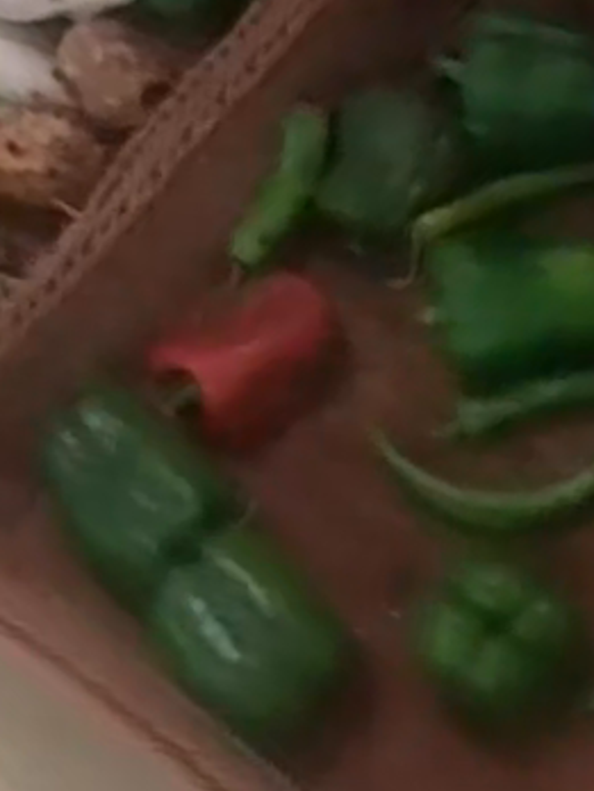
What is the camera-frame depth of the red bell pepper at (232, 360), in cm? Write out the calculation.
Edge pixels: (178, 414), (337, 312)
Actual size across the line of sight: about 9.7 cm
Size in pixels = sqrt((337 - 178)^2 + (414 - 312)^2) = 189 px
Focal length: about 1470 px
Distance from the camera = focal length * actual size / size in pixels = 1470 * 9.7 / 189 = 75.4 cm
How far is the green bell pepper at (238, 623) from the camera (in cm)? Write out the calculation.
Edge pixels: (178, 563), (325, 723)
Actual size across the line of sight: about 10.7 cm
Size in pixels = sqrt((325 - 178)^2 + (723 - 563)^2) = 217 px
Distance from the camera = focal length * actual size / size in pixels = 1470 * 10.7 / 217 = 72.5 cm
